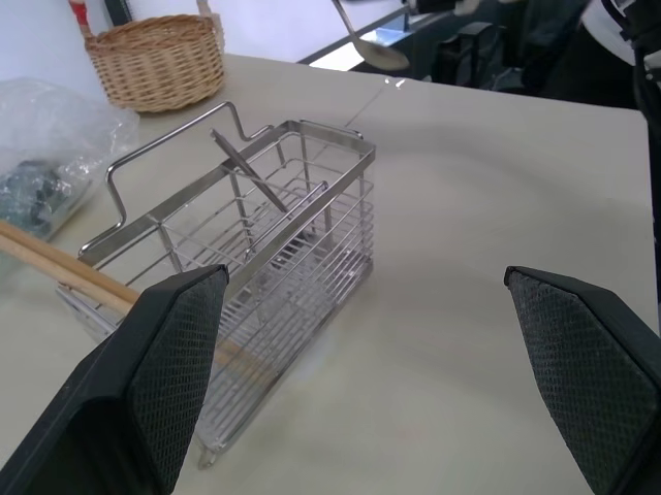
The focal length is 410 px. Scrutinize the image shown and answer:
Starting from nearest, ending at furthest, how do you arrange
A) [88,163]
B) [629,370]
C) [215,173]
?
[629,370] → [215,173] → [88,163]

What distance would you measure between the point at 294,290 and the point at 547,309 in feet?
0.756

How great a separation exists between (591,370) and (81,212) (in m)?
0.532

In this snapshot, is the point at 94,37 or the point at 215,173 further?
the point at 94,37

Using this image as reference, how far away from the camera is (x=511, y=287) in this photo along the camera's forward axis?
0.341ft

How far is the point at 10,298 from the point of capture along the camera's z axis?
39.8 cm

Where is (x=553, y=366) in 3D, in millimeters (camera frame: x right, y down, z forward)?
(45, 24, 83)

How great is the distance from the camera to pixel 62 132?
488 millimetres

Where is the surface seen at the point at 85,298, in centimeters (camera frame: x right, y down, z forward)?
(-13.9, 2.9, 22.7)

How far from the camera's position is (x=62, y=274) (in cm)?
21.0

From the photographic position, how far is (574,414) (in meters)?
0.075

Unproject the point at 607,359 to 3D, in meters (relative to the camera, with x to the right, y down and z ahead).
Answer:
(0.045, 0.018, 0.066)

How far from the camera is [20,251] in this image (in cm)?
20.1

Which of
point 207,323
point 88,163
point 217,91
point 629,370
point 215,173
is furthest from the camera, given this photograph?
point 217,91

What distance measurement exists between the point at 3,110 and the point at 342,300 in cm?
46.5

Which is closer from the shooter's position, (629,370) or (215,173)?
(629,370)

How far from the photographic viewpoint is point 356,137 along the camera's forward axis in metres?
0.282

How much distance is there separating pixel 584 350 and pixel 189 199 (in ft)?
0.772

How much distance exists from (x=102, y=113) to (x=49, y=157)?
0.288ft

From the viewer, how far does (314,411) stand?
0.287 meters

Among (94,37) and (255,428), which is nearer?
(255,428)

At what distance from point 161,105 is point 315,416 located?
0.551 meters

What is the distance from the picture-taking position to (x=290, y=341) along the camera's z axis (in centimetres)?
31.6
